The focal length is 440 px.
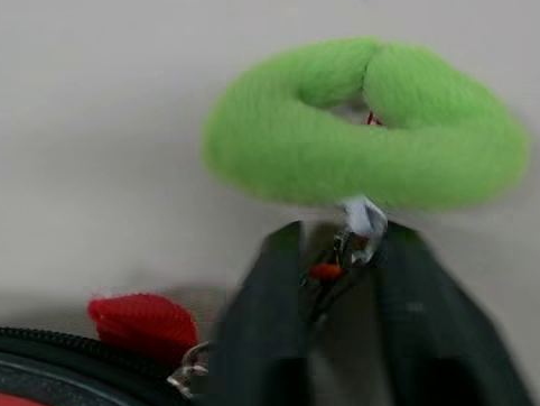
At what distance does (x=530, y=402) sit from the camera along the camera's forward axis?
6.1 cm

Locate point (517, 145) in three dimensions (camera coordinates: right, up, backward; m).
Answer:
(0.056, 0.013, -0.096)

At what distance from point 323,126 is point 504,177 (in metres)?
0.042

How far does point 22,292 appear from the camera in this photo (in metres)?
0.116

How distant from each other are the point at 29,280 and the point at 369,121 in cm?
9.6

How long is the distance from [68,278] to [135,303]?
3.3 centimetres

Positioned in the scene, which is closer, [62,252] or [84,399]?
[84,399]

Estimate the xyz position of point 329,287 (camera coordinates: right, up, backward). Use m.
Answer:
(0.012, -0.017, -0.087)

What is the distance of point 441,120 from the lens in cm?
9.4

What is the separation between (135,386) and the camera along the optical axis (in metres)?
0.085

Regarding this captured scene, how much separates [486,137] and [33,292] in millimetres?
116

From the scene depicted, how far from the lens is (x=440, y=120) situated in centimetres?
9.4

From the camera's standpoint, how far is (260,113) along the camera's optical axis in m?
0.095

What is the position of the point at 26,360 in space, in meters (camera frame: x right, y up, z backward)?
(-0.047, -0.031, -0.088)

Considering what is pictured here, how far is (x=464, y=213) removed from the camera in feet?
0.309

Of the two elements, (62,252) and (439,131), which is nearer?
(439,131)

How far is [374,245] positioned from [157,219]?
60 mm

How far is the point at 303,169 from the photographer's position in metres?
0.091

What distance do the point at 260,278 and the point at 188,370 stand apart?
0.083ft

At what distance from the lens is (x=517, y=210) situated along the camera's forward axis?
0.100 meters
